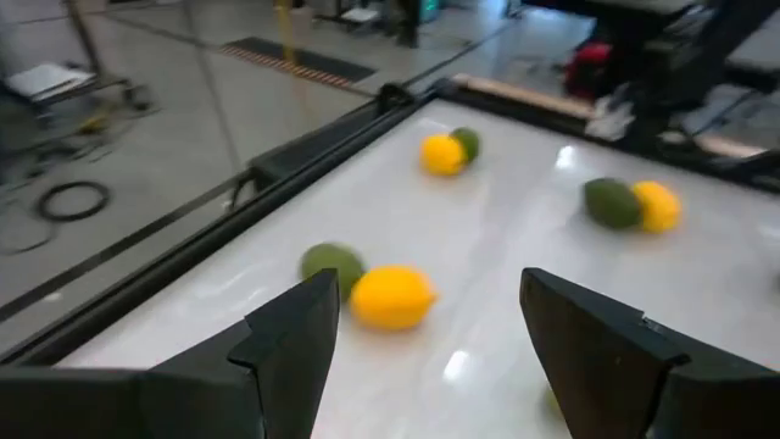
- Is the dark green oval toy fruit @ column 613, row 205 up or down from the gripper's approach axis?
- Down
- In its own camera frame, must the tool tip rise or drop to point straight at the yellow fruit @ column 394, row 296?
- Down
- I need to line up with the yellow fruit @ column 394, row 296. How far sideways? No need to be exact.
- 0.01 meters to the left
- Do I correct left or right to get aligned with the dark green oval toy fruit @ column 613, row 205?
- Right
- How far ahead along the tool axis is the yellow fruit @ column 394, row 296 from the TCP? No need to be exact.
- 0.19 meters
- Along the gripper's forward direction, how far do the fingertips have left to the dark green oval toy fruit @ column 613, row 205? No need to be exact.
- 0.34 meters
